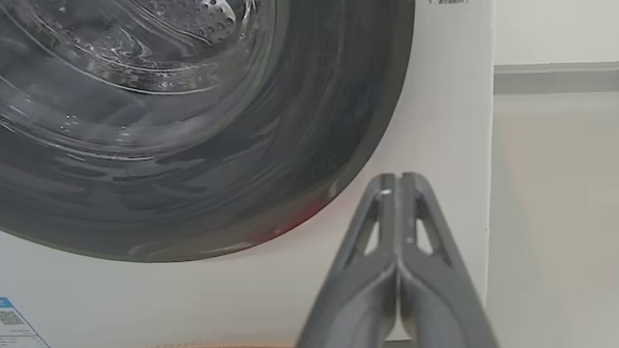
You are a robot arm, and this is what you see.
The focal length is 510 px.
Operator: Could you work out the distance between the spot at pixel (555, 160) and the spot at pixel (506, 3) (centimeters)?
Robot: 32.4 centimeters
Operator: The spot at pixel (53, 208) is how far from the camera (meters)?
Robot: 0.516 meters
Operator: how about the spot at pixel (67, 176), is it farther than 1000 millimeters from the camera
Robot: No
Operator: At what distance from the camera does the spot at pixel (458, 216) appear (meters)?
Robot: 0.485 meters
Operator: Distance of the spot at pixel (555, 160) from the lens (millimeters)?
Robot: 909 millimeters
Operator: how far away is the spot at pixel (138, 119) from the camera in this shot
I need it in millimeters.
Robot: 490 millimeters
